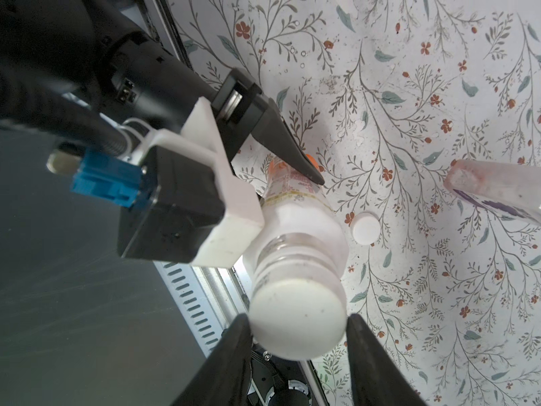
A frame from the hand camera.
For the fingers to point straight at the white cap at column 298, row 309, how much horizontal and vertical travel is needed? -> Jog 0.001 m left and 0.016 m up.
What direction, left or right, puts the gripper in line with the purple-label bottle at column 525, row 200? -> Hmm, right.
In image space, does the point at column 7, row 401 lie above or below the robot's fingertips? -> The point at column 7, row 401 appears below the robot's fingertips in the photo.
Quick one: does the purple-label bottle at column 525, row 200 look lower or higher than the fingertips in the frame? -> The purple-label bottle at column 525, row 200 is higher in the frame.
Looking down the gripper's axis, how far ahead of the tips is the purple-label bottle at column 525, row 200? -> Approx. 0.126 m.
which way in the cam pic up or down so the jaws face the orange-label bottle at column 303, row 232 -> I'd say up.
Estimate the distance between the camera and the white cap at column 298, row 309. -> About 0.084 m from the camera.
